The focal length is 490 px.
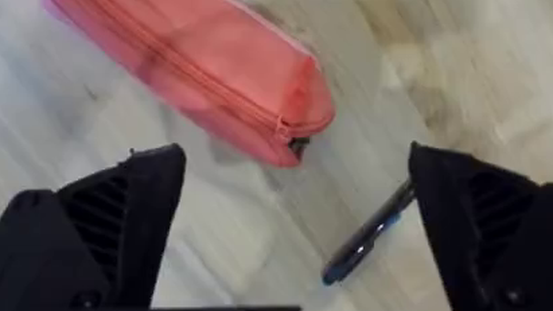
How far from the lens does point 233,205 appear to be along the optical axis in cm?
42.2

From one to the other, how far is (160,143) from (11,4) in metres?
0.150

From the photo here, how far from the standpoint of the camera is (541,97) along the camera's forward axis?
392 mm

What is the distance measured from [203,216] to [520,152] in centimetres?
27.2

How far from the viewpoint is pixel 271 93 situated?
316 millimetres

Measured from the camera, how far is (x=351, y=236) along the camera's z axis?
432mm

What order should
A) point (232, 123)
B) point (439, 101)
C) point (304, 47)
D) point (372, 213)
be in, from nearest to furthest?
point (232, 123) → point (304, 47) → point (439, 101) → point (372, 213)

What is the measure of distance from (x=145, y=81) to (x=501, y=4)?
0.889 ft

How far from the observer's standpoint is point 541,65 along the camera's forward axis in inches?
15.10

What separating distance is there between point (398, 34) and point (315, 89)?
0.092 m

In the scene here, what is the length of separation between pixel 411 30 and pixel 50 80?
283mm

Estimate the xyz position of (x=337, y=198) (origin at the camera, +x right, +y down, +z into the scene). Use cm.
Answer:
(5.2, 3.6, 42.1)

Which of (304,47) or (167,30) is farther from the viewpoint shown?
(304,47)

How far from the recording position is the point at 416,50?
38.0 cm

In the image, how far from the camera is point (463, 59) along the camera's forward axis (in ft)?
1.254

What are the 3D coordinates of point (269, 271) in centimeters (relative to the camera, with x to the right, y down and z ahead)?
(-0.6, 10.2, 44.3)

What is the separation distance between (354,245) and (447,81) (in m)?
0.160

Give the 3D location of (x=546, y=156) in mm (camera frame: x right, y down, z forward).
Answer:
(229, 1, 409)

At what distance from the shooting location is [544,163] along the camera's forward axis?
1.347 feet

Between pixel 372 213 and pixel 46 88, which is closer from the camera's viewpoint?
pixel 46 88

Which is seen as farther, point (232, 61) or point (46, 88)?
point (46, 88)

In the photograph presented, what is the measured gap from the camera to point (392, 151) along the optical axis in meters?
0.407

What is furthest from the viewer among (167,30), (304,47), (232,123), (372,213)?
(372,213)
